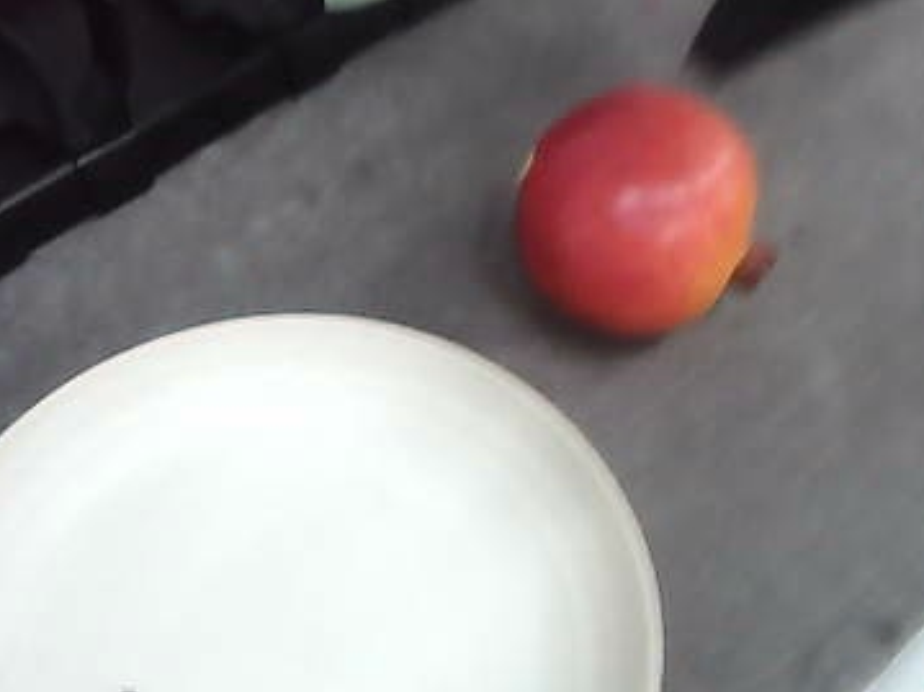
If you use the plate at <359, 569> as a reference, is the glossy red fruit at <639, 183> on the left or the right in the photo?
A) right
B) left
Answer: A) right
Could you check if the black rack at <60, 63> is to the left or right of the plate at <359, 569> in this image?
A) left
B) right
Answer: A) left
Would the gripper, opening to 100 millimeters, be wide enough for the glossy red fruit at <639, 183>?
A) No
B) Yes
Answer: B) Yes
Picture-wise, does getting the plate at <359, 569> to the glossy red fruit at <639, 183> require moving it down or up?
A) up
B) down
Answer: A) up
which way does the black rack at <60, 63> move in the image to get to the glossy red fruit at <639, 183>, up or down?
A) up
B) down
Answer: B) down
